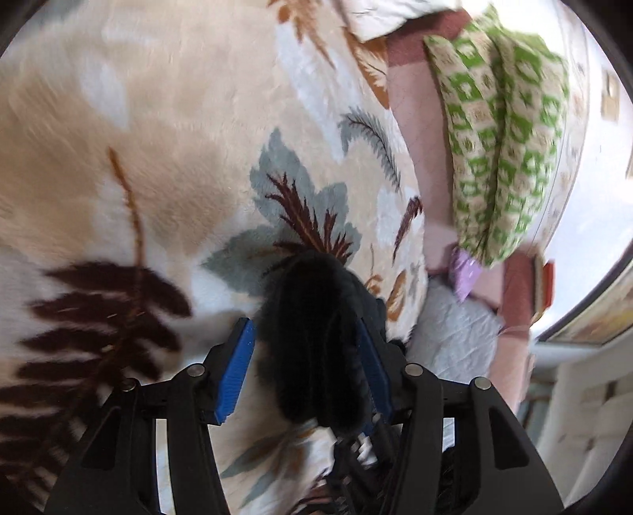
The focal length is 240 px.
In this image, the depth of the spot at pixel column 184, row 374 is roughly 69 mm.
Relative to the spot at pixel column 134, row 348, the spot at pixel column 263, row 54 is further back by 29 mm.
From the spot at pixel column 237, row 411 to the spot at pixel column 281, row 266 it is 94 mm.
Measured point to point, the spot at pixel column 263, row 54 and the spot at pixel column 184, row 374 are 157 mm apart.
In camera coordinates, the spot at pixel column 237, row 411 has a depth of 121 mm.
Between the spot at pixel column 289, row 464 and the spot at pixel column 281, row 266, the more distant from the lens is the spot at pixel column 289, row 464.
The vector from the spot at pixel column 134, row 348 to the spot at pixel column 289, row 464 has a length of 221 mm.
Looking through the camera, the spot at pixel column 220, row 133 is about 91 mm away.
